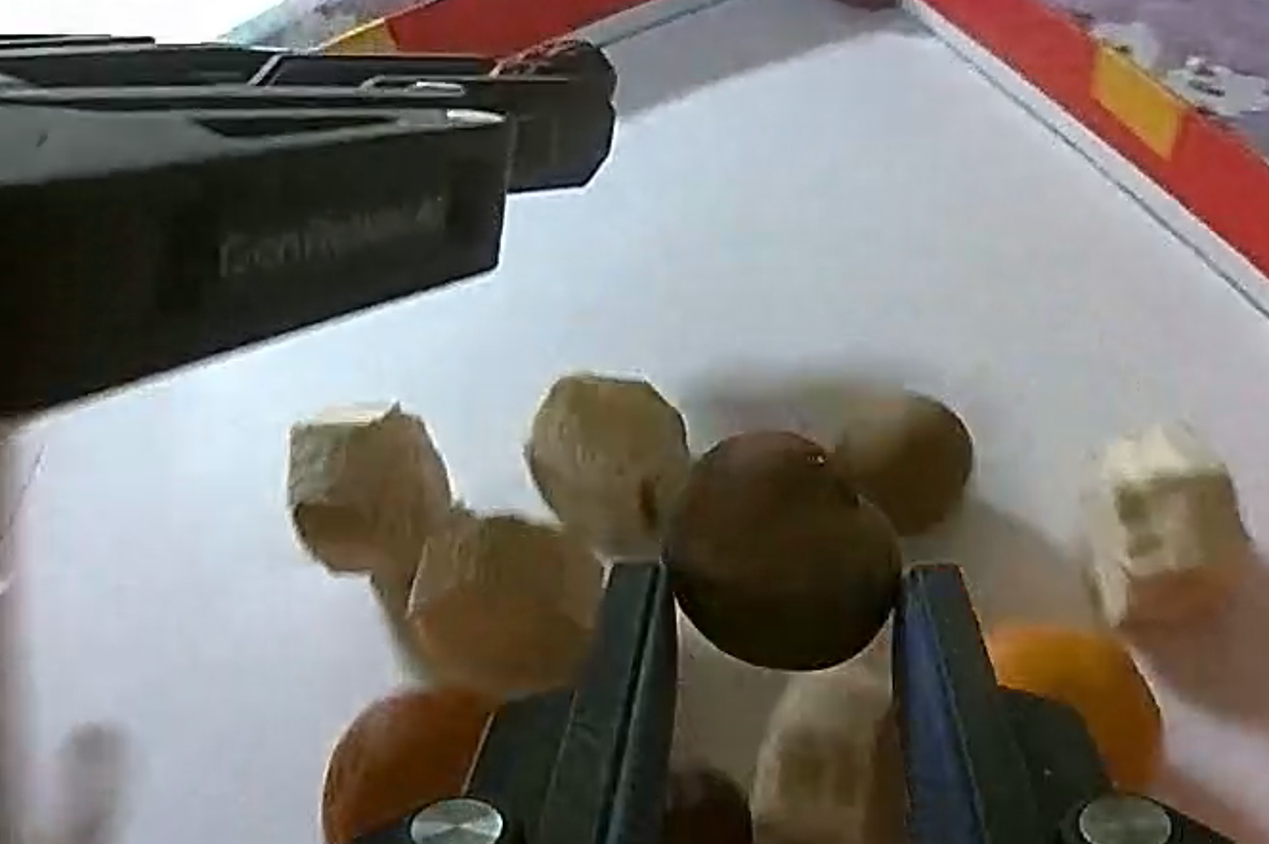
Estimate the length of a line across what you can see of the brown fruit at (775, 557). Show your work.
Actual span ≈ 2.5 cm
Endpoints: (694, 467), (859, 649)
Span in pixels = sqrt((859 - 694)^2 + (649 - 467)^2) = 246 px
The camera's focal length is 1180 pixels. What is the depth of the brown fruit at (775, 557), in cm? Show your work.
Distance from the camera = focal length * actual span / span in pixels = 1180 * 2.5 / 246 = 12.0 cm
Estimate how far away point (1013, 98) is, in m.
0.259
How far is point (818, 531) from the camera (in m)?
0.114
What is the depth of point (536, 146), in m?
0.181
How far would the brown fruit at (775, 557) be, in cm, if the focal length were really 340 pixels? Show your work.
Distance from the camera = focal length * actual span / span in pixels = 340 * 2.5 / 246 = 3.5 cm
